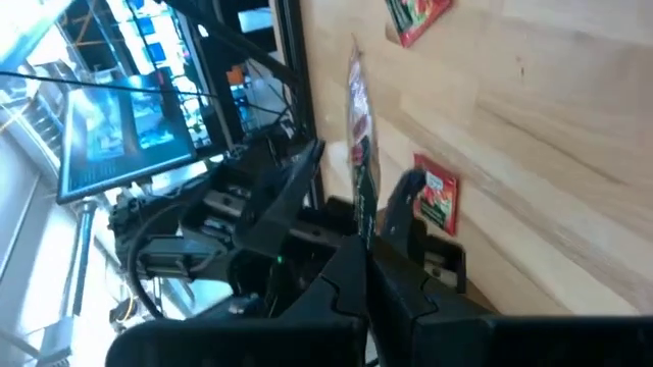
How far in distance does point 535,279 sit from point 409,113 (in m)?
0.191

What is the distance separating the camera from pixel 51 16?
11.157 feet

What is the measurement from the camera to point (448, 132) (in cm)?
29.9

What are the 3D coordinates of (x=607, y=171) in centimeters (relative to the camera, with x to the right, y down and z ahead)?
(15.7, -0.9, 18.5)

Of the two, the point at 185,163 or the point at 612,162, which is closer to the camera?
the point at 612,162

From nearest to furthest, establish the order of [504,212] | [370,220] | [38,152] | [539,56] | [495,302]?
[370,220] → [539,56] → [504,212] → [495,302] → [38,152]

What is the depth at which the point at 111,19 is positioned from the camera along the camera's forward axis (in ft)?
11.581

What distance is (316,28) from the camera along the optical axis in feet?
1.598

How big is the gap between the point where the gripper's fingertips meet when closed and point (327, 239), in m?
0.108

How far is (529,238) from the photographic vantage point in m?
0.255

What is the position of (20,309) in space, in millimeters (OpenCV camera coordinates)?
(-2543, 1010, 2706)

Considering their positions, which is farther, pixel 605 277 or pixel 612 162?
pixel 605 277

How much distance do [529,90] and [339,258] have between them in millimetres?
196

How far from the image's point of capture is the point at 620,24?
15.8cm

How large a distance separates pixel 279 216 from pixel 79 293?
3.905 metres

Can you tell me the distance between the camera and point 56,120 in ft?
12.593

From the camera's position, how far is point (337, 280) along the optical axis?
0.073 meters

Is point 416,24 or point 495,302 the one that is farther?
point 495,302

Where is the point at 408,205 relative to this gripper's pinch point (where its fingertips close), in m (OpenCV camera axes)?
(0.029, -0.010, 0.054)

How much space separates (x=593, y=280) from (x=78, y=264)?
4.232 meters

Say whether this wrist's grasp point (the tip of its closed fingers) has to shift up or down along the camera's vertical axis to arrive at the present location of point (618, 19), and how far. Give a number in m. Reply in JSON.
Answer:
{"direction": "up", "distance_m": 0.099}

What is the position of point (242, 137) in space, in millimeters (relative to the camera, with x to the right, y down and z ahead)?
(-299, -173, 1141)

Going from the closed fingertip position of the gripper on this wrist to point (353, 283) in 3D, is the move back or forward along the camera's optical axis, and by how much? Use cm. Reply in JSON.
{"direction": "back", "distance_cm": 3.8}

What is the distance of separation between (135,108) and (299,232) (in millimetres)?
1319

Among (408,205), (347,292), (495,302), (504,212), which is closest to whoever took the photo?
(347,292)

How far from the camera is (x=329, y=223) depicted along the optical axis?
0.231m

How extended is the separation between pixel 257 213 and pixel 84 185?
1.080m
